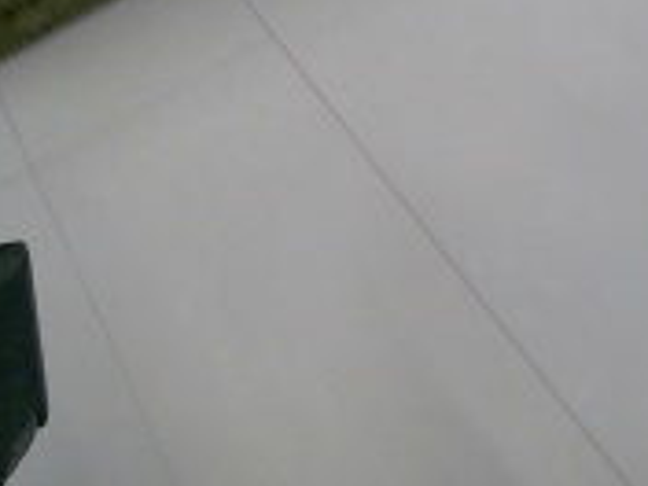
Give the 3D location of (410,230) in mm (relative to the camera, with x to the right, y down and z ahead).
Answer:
(25, -4, 227)

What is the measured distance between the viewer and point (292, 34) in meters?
0.272

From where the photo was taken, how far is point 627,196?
21.8 cm

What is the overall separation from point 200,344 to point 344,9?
0.127 m

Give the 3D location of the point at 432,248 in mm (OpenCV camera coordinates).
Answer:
(31, 2, 222)

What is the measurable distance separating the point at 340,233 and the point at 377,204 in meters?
0.014

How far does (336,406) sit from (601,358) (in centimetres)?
6.8

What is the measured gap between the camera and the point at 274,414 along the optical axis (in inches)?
8.19

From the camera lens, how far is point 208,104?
26.4 cm

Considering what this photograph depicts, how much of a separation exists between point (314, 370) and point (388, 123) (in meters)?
0.082

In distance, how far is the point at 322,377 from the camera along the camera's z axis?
0.690ft

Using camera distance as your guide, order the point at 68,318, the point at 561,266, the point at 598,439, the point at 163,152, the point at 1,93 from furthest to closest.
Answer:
the point at 1,93, the point at 163,152, the point at 68,318, the point at 561,266, the point at 598,439

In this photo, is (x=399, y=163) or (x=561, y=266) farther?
(x=399, y=163)

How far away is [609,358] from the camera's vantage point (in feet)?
0.647

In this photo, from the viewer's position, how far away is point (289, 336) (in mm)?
218

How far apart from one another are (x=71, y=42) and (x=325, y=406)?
0.555 ft

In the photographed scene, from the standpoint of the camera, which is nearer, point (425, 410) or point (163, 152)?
point (425, 410)

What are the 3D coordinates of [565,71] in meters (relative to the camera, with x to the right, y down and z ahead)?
(0.075, -0.053, 0.243)

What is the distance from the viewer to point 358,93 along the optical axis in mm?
254

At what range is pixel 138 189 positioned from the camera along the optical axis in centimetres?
25.2

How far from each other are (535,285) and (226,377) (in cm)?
8.6

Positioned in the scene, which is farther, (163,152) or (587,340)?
(163,152)

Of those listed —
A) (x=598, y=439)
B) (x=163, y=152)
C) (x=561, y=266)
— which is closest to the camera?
(x=598, y=439)
